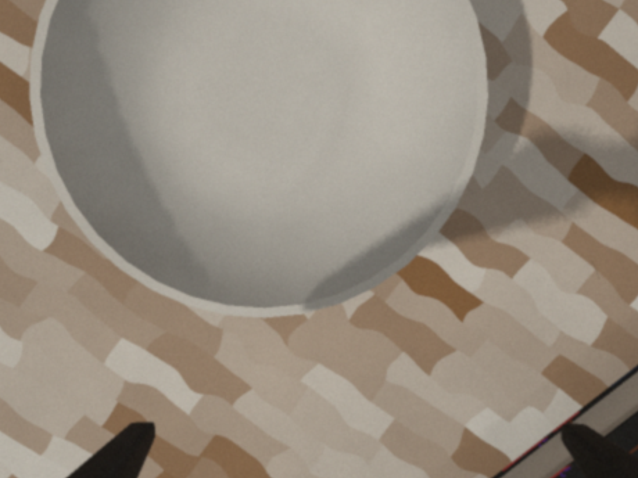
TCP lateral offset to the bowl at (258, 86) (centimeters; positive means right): -3
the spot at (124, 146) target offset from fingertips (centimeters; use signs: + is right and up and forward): -7, +6, +7
